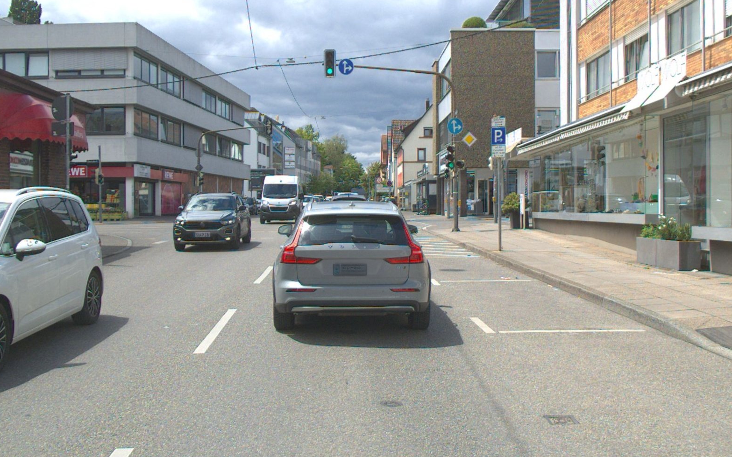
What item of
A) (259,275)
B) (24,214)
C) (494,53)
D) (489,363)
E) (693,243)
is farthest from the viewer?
(494,53)

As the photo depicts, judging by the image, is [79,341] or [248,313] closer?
[79,341]

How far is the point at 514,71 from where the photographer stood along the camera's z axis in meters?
45.6

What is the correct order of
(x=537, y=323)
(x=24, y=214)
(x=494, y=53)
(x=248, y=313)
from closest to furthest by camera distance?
(x=24, y=214) → (x=537, y=323) → (x=248, y=313) → (x=494, y=53)

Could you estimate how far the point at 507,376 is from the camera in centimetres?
657

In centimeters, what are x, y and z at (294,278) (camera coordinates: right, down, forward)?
(-76, 51, 807)

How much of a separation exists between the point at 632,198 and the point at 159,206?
41945mm

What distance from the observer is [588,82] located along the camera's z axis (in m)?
28.2

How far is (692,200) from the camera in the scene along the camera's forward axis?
15608mm

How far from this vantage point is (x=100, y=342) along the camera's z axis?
8117mm

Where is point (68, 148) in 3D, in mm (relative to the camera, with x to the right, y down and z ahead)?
(-8355, -2149, 21088)

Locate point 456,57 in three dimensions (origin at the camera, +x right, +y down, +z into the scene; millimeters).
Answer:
(5480, -9897, 45619)

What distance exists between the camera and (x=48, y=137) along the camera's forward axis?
17.7 m

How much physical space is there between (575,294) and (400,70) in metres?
17.9

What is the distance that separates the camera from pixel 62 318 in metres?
8.21

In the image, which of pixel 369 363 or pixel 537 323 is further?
pixel 537 323

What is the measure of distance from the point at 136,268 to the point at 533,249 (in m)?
9.71

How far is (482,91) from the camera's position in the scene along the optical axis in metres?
45.7

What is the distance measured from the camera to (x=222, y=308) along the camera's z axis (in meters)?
10.7

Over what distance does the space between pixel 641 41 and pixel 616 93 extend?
1.96 m

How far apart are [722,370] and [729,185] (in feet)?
24.6

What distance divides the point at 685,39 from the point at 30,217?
17900 millimetres

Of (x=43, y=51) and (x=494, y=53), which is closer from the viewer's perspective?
(x=494, y=53)
